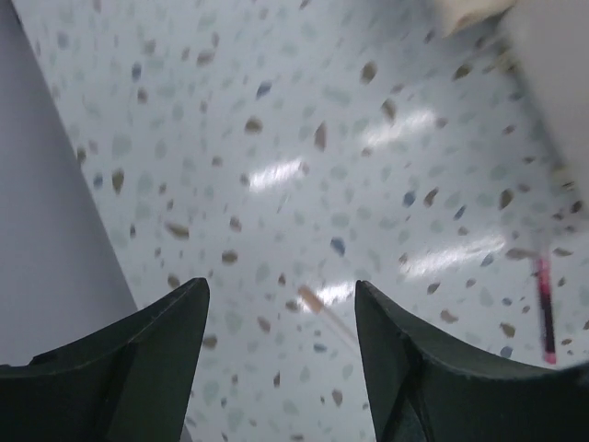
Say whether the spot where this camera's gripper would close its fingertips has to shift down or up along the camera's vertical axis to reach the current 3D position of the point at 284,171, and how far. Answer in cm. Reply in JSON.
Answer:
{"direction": "up", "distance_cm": 8.1}

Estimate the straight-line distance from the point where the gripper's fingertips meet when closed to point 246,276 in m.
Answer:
0.271

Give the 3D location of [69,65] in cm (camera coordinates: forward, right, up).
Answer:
(40.5, -26.4, 18.0)

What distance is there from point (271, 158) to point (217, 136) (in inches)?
2.58

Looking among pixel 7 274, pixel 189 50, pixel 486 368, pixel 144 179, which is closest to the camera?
pixel 486 368

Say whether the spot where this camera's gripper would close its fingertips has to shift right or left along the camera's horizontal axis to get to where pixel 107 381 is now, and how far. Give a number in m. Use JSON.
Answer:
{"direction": "left", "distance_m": 0.029}

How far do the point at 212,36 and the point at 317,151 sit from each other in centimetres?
16.7

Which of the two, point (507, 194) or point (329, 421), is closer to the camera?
point (507, 194)

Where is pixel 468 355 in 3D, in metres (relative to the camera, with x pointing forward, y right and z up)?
(0.072, 0.034, -0.027)

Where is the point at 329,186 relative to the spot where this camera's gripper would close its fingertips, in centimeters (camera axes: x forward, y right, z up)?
(23.7, 3.9, 6.4)

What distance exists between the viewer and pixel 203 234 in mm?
411

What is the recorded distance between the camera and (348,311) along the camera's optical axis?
0.401 meters

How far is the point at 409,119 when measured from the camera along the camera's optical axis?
1.202 feet

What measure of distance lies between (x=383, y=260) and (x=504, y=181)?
14.6 centimetres

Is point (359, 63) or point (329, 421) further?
point (329, 421)

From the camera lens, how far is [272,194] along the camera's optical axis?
39.5 centimetres

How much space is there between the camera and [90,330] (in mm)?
388

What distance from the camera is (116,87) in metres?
0.401

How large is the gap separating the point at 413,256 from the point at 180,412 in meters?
0.316

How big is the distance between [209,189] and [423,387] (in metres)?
0.365

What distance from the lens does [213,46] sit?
0.382 metres

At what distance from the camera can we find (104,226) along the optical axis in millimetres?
428

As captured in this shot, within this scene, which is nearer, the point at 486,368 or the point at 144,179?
the point at 486,368

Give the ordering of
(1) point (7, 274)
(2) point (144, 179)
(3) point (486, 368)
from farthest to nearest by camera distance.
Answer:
(2) point (144, 179)
(1) point (7, 274)
(3) point (486, 368)

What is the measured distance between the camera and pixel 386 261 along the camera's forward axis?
0.388 metres

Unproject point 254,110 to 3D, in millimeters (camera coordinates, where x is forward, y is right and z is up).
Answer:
(385, -49, 122)

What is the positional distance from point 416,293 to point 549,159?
0.189 meters
